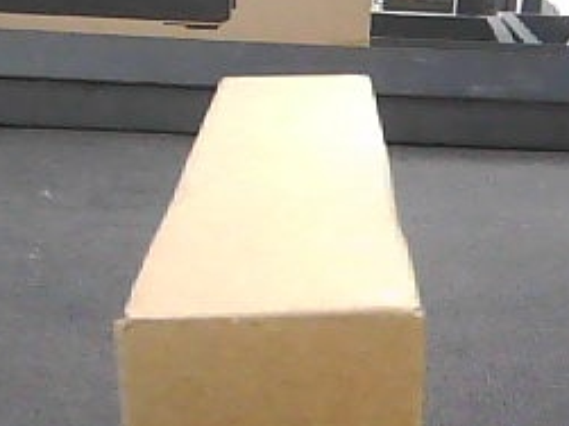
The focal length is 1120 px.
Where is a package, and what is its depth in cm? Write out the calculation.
Position in the image: (275, 331)
Edge pixels: (116, 349), (425, 326)
Size in the image = sqrt((425 - 116)^2 + (349 - 326)^2) = 310 px
Real size ≈ 5.5 cm
Distance = focal length * real size / size in the image = 1120 * 5.5 / 310 = 19.9 cm
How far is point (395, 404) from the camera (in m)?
0.204
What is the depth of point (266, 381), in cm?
20.0
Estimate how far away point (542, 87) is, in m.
0.890
